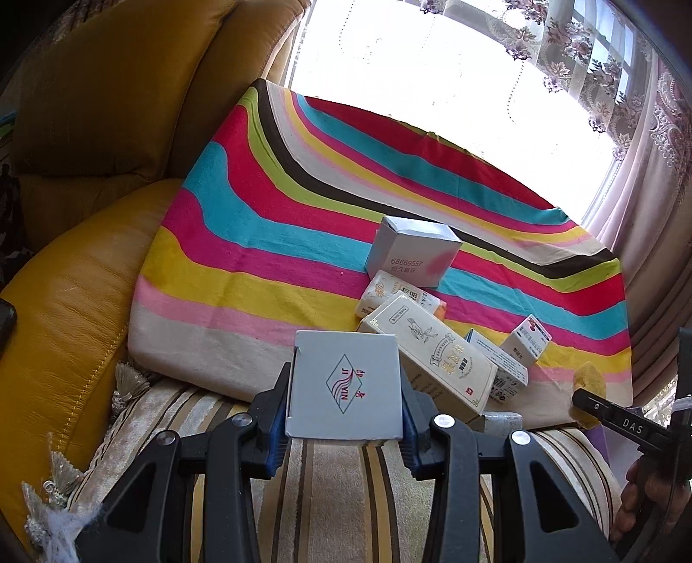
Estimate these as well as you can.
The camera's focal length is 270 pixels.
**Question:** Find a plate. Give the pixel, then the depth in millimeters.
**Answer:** This photo doesn't show any plate.

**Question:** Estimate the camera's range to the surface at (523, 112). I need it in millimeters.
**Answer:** about 450 millimeters

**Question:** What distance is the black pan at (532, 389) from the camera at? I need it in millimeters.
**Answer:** I don't see the black pan anywhere in the frame.

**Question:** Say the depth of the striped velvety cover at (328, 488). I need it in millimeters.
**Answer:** about 107 millimeters

